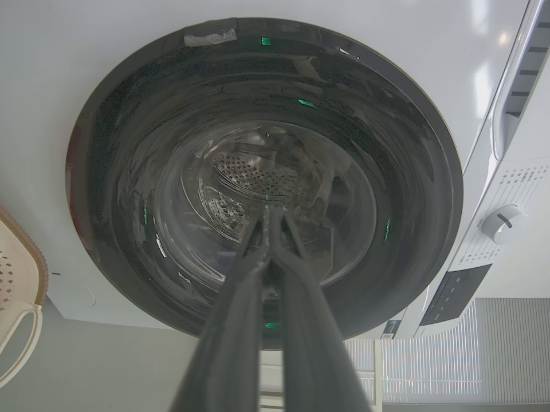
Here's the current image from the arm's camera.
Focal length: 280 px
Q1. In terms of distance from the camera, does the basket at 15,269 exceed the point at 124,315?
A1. no

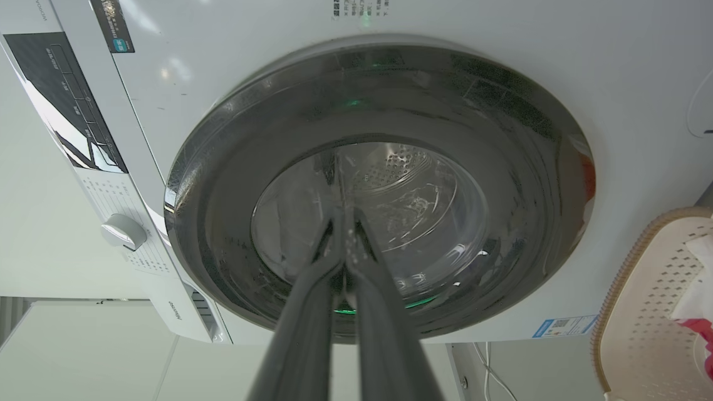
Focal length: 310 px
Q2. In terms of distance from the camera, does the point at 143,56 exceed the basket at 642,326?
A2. no

